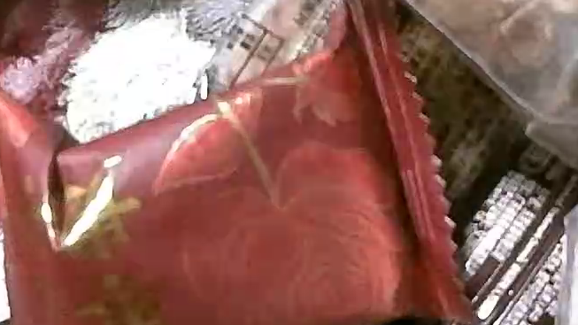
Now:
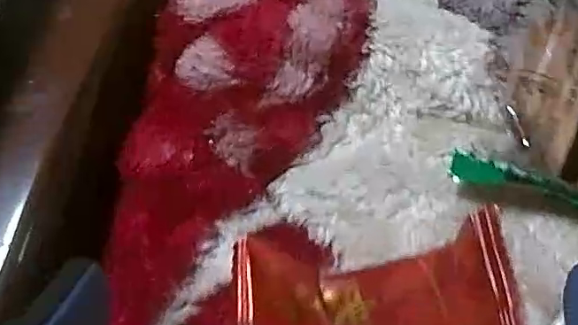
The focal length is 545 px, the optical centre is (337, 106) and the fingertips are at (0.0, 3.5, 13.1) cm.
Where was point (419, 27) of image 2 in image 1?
[127, 64]
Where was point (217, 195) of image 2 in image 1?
out of view
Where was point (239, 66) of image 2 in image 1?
out of view
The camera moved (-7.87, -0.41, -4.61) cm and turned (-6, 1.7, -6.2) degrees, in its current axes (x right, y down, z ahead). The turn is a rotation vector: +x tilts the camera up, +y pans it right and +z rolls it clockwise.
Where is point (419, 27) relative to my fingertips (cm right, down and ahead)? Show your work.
Match in image 1: (127, 64)
Lens distortion: significant, but it mostly cancels in the depth
Without the rotation = (127, 64) rotated by (6, -1.7, 6.2) degrees = (114, -19)
Parallax in x = 114 - 419 = -305 px
Pixels from centre = 114 - 337 = -223 px
Depth = (focal length * move right - pixels from centre * move ahead) / parallax = (545 * (-7.87) - (-223) * (-4.61)) / (-305) = (-4289.15 - 1028.03) / (-305) = -5317.18 / (-305) = 17.4 cm
Right of the camera = (x - centre x) * depth / focal length = (419 - 337) * 17.4 / 545 = 2.6 cm
Down from the camera = (y - centre y) * depth / focal length = (27 - 106) * 17.4 / 545 = -2.5 cm
From the fingertips = (right, down, depth) - fingertips = (2.6, -2.5, 17.4) - (0.0, 3.5, 13.1) = (2.6, -6.0, 4.3) cm
Would closing now pinch that exact spot? no
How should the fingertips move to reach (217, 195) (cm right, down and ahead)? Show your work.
Match in image 1: out of view, so can't triangulate
Estimated depth ~ 15.0 cm
Right of the camera = (x - centre x) * depth / focal length = (217 - 337) * 15.0 / 545 = -3.3 cm
Down from the camera = (y - centre y) * depth / focal length = (195 - 106) * 15.0 / 545 = 2.4 cm
From the fingertips = (right, down, depth) - fingertips = (-3.3, 2.4, 15.0) - (0.0, 3.5, 13.1) = (-3.3, -1.1, 1.9) cm
Would closing now pinch that exact spot? no
